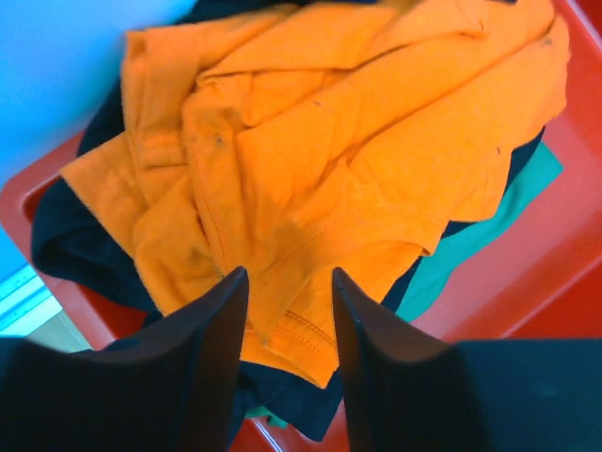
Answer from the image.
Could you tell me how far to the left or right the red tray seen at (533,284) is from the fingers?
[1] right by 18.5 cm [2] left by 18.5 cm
1
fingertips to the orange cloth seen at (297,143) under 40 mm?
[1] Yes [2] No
2
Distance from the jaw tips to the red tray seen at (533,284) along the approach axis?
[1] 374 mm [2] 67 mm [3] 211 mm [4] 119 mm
2
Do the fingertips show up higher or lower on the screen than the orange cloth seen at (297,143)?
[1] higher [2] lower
2
